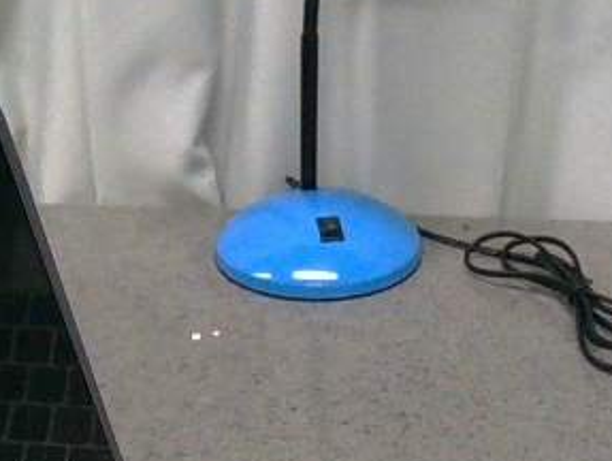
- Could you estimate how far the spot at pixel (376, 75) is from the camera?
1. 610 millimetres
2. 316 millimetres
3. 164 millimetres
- 1
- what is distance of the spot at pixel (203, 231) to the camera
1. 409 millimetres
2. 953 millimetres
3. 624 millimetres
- 3
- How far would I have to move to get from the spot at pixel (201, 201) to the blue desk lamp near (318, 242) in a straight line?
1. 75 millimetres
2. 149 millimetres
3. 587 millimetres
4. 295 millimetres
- 2
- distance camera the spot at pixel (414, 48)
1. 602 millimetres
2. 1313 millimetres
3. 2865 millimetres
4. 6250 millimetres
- 1
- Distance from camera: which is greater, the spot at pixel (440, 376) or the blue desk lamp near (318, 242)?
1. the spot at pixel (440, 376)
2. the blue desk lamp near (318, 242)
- 2
